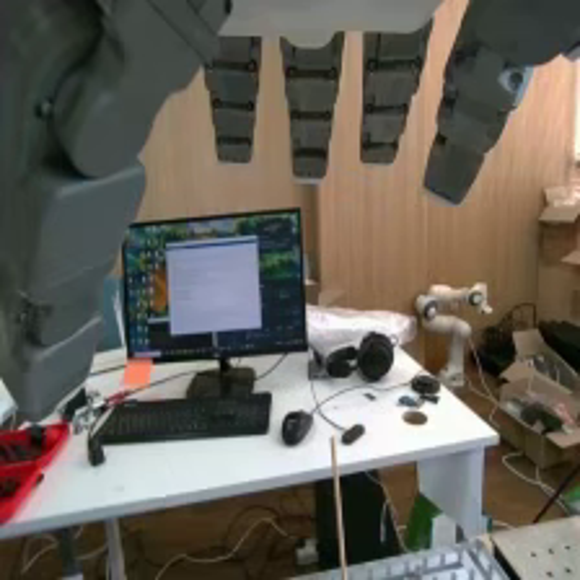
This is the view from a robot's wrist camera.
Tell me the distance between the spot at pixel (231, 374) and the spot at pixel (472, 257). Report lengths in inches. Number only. 99.1
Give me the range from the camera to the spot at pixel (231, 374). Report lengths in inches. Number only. 44.2
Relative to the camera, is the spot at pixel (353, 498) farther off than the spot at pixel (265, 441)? yep
